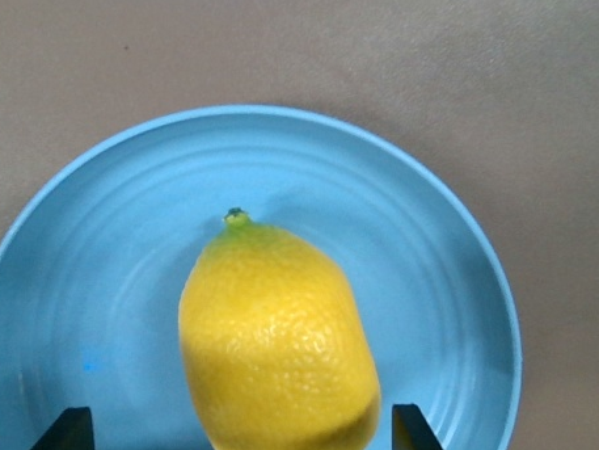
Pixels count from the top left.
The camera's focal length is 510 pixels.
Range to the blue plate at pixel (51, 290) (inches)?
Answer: ~7.2 in.
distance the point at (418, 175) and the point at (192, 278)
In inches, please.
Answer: ~3.3 in.
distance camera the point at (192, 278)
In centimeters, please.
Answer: ~15.8 cm.
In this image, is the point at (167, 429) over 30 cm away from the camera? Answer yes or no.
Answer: No.
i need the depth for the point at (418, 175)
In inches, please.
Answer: ~7.0 in.
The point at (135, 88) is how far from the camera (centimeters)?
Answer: ~18.7 cm.
